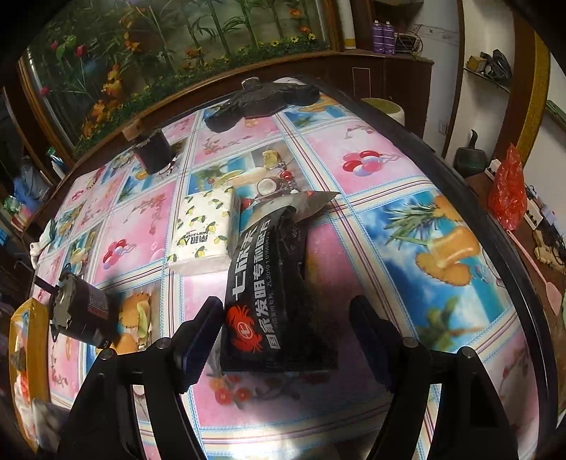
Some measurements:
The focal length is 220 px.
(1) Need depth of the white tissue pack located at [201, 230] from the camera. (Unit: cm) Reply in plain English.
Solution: From where the picture was taken, the white tissue pack located at [201, 230] is about 16 centimeters away.
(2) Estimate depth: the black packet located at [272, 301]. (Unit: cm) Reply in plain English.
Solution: The camera is separated from the black packet located at [272, 301] by 9 centimeters.
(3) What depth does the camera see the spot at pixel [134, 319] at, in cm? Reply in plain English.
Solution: Along the camera's viewing axis, the spot at pixel [134, 319] is 15 centimeters out.
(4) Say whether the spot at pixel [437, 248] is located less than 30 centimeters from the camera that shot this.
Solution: yep
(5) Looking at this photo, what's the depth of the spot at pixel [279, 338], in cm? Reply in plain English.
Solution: The distance between the camera and the spot at pixel [279, 338] comes out to 9 centimeters.
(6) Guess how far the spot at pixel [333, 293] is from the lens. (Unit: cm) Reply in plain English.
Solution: The spot at pixel [333, 293] sits 14 centimeters from the camera.
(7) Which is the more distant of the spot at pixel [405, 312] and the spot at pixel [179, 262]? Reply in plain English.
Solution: Ranking the spot at pixel [405, 312] and the spot at pixel [179, 262] by depth, the farther comes out as the spot at pixel [179, 262].
